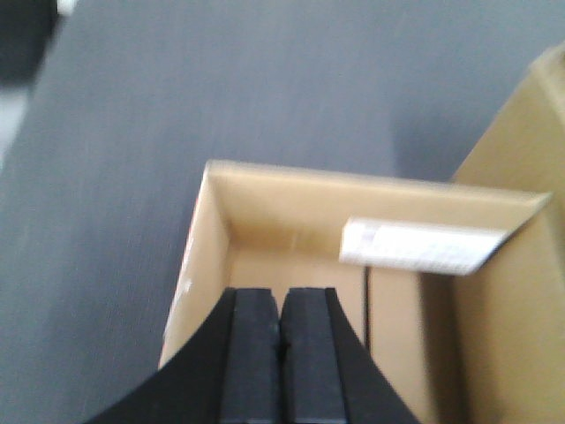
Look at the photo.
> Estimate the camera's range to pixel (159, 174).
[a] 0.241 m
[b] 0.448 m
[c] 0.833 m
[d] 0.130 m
[b] 0.448 m
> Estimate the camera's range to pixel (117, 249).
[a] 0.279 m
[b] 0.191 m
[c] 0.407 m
[c] 0.407 m
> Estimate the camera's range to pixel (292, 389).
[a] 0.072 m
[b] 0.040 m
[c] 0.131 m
[a] 0.072 m
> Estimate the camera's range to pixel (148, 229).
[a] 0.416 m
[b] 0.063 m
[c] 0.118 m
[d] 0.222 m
[a] 0.416 m
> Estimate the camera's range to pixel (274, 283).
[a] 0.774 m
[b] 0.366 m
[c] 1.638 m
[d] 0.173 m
[b] 0.366 m
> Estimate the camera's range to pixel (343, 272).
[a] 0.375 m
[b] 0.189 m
[a] 0.375 m
